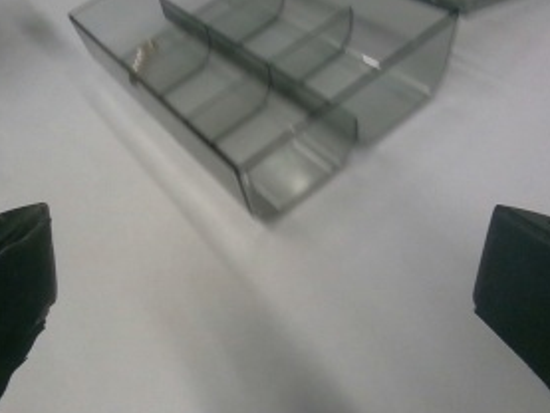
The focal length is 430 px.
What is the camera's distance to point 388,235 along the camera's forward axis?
189 mm

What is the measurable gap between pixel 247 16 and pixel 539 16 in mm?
167

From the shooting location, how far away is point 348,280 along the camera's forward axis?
17.9 cm

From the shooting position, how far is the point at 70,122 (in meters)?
0.26

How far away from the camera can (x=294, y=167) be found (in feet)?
0.60

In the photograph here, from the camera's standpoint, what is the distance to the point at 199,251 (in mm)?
196

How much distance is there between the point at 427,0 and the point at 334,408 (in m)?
0.18

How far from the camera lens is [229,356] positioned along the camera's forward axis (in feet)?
0.55

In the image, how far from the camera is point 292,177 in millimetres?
188

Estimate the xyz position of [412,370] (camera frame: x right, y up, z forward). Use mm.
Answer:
(47, -57, 158)

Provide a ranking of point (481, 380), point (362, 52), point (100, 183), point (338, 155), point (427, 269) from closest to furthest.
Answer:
point (481, 380) < point (427, 269) < point (338, 155) < point (100, 183) < point (362, 52)

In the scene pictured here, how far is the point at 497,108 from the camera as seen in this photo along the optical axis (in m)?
0.22

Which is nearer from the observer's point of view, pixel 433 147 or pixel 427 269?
pixel 427 269

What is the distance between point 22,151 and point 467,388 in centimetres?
26.1

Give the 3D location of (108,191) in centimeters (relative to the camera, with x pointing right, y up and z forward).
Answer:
(-9.1, 0.8, 22.5)

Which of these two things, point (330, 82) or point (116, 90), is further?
point (116, 90)

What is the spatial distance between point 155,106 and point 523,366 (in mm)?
185

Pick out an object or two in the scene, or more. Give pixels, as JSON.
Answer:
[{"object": "clear grey compartment box", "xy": [267, 78]}]
